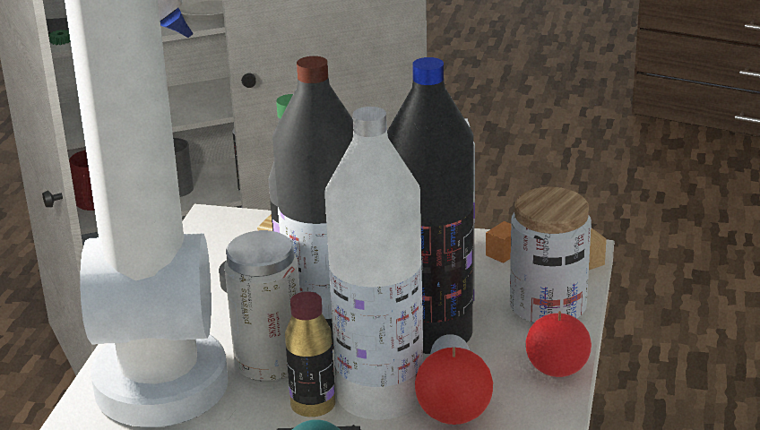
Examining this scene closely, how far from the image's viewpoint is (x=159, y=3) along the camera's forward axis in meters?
1.510

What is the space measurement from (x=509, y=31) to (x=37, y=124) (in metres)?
1.940

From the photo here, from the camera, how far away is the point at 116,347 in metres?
1.351

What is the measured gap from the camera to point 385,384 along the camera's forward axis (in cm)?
131.7

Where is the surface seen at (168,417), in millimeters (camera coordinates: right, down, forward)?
(-206, 198, 1329)

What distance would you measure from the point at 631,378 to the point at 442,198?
4.023ft

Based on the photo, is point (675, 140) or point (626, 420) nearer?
point (626, 420)

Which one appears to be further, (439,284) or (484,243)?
(484,243)

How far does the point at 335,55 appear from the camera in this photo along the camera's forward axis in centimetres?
257.3

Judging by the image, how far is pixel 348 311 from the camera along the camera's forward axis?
1.284m

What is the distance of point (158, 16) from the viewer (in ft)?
3.961

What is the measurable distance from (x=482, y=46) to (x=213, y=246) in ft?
7.435

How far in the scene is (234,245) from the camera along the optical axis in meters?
1.356

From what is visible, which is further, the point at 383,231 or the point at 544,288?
the point at 544,288

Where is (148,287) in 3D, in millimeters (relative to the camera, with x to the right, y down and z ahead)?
(-217, 68, 1282)

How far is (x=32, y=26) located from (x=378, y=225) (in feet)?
3.237

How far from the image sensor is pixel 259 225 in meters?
1.601
